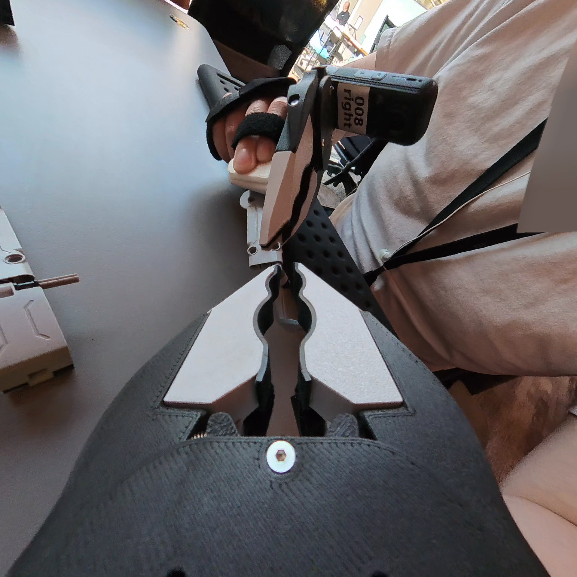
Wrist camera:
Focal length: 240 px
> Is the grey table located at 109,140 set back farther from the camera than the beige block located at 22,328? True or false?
true
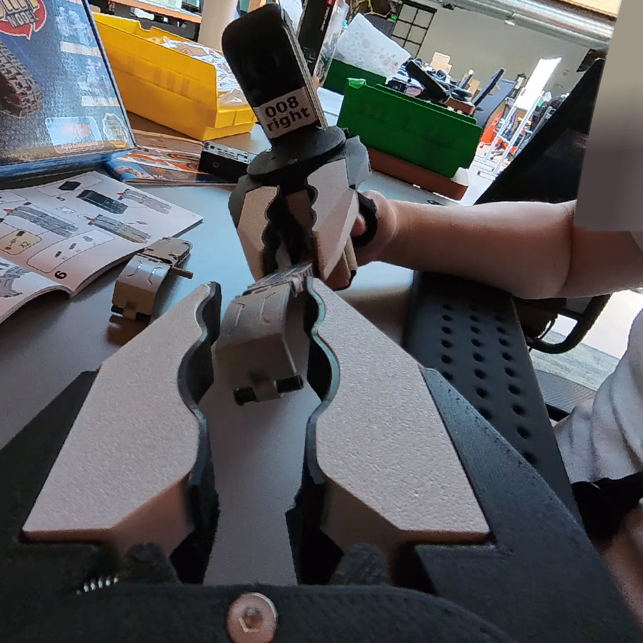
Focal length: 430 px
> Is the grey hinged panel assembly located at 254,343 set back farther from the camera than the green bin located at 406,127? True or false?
false
